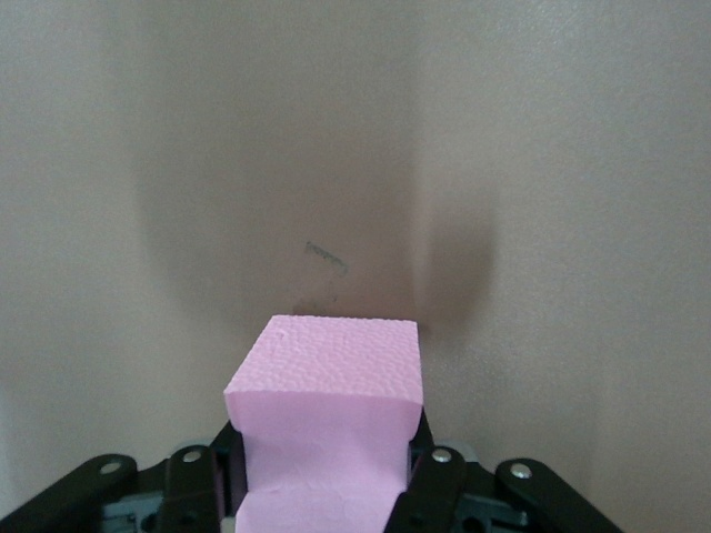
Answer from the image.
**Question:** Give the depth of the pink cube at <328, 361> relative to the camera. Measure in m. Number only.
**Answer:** 0.139

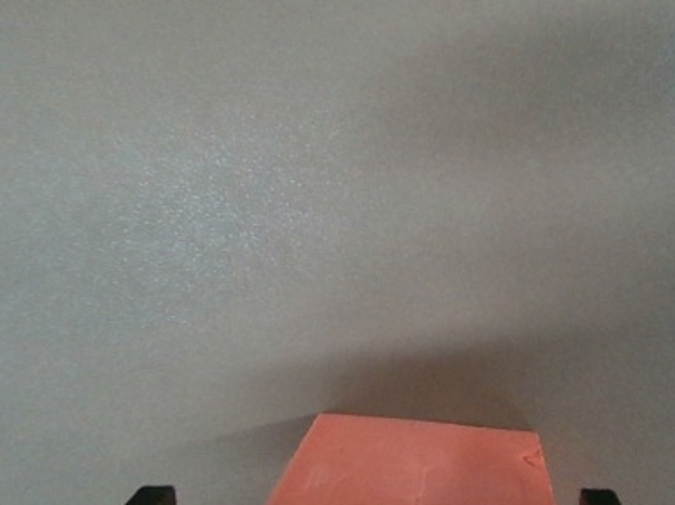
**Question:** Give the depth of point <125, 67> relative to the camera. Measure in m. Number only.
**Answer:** 0.196

